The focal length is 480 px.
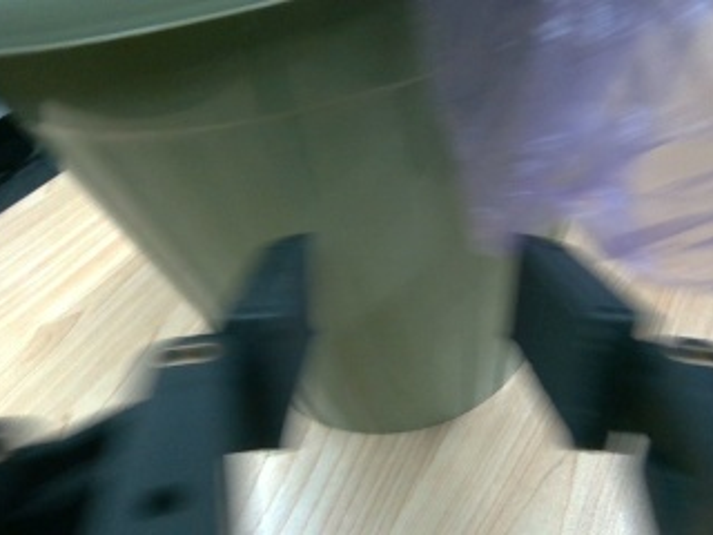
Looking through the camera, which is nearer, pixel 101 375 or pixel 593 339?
pixel 593 339

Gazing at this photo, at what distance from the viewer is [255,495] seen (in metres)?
0.213

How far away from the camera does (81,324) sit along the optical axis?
307mm

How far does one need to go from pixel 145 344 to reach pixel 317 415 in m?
0.125

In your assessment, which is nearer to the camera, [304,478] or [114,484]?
[114,484]

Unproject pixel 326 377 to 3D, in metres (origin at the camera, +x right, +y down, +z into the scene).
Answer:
(-0.011, 0.042, 0.184)

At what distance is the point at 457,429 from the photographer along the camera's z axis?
21.4 cm

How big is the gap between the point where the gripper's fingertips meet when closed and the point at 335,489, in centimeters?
13.3

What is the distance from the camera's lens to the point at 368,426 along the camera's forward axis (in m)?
0.215

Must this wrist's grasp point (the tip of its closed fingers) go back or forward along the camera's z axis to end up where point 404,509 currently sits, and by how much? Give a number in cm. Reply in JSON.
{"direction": "forward", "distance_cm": 8.4}

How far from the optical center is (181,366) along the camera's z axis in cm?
7.0

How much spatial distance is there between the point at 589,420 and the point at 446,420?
0.497 feet

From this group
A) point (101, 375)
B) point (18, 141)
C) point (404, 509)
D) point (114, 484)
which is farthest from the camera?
point (18, 141)

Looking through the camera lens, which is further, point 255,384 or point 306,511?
point 306,511

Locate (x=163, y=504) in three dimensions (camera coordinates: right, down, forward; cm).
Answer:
(-2.0, 2.5, 5.0)

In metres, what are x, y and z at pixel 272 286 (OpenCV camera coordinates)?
(-0.014, 0.003, 0.085)

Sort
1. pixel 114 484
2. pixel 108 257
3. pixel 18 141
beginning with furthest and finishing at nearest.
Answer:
pixel 18 141 → pixel 108 257 → pixel 114 484

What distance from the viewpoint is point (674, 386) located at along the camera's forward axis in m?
0.061

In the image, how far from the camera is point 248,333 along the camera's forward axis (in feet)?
0.247

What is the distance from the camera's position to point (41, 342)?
11.99 inches

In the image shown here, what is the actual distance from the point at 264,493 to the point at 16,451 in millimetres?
172

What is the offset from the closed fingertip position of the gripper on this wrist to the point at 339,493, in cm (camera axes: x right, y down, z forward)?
(-2.1, 9.0, 9.4)

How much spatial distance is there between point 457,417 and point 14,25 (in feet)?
0.665

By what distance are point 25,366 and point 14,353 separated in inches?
0.69

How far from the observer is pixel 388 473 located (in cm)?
20.8

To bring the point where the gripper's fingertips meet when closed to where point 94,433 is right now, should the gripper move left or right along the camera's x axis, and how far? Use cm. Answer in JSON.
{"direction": "left", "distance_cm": 4.9}

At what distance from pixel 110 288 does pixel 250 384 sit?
28.8 cm
